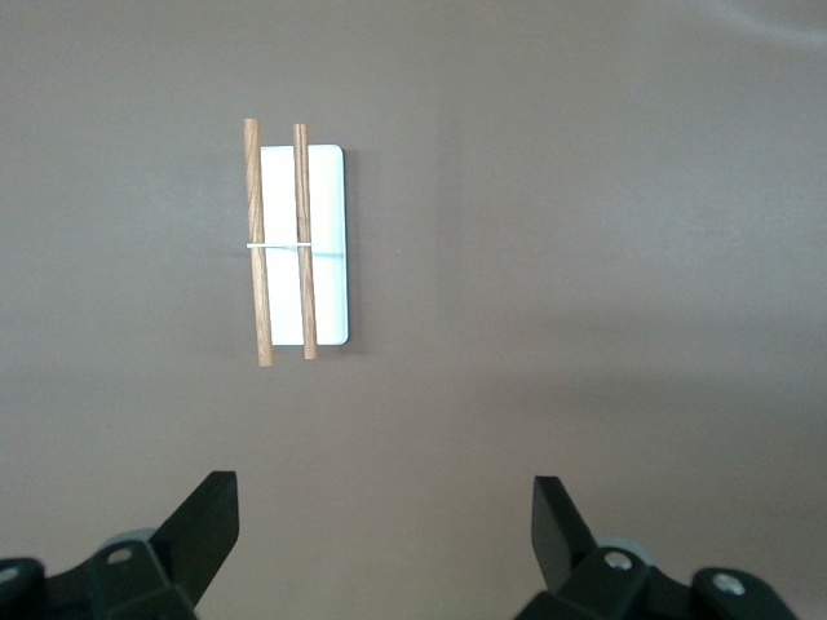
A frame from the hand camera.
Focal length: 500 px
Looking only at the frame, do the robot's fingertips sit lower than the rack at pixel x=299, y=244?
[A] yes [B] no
[A]
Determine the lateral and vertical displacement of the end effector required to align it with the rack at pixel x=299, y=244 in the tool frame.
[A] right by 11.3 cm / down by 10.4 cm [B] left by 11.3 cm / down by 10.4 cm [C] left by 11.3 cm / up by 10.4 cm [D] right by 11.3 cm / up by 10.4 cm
[C]
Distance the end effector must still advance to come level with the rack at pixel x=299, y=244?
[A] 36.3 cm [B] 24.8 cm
[A]
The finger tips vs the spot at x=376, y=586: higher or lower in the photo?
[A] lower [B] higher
[B]
